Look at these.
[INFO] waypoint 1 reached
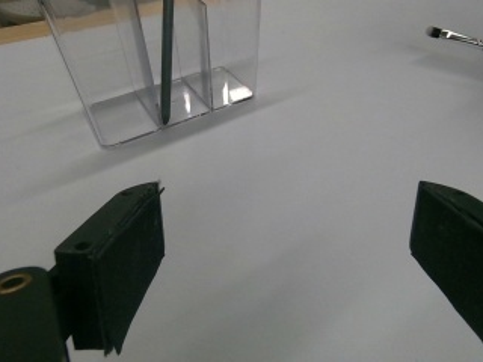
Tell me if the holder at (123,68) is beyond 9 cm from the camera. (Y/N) Y
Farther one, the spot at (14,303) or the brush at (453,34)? The brush at (453,34) is further away.
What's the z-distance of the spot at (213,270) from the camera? Approximately 17.0 cm.
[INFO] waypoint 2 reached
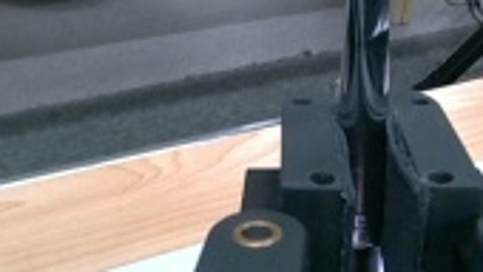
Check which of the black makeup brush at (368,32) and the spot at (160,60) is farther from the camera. That's the spot at (160,60).
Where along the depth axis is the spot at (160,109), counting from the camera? 138.2 cm, roughly.
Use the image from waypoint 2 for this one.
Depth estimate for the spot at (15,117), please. 134.6 cm.
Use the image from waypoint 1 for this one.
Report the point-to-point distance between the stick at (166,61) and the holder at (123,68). About 2.7 cm, straight-line.
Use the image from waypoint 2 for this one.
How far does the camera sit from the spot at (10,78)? About 145.3 cm from the camera.
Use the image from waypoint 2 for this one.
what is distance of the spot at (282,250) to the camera It's 7.0 cm away.
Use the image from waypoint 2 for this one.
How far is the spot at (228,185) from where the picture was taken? 38.4 cm.
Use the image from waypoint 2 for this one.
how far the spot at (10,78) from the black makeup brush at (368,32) Close to 147.2 cm.
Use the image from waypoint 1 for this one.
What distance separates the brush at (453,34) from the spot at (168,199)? approx 33.0 cm
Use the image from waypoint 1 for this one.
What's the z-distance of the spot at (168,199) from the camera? It's 20.1 cm away.
